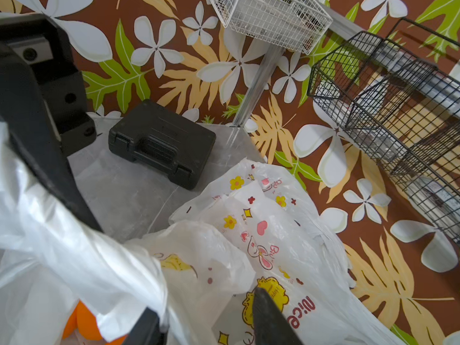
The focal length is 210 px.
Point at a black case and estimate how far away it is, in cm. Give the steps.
Position in the image: (153, 136)
Endpoints: (120, 120), (205, 163)
Span in pixels = sqrt((205 - 120)^2 + (163 - 120)^2) = 95 px
Actual span: about 22.7 cm
Distance = focal length * actual span / span in pixels = 210 * 22.7 / 95 = 50.2 cm
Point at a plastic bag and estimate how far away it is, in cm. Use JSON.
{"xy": [256, 203], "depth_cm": 47.3}
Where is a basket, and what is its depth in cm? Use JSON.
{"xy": [283, 17], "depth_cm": 45.9}
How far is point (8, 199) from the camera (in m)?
0.07
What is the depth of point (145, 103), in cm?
59.1
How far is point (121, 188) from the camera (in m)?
0.48
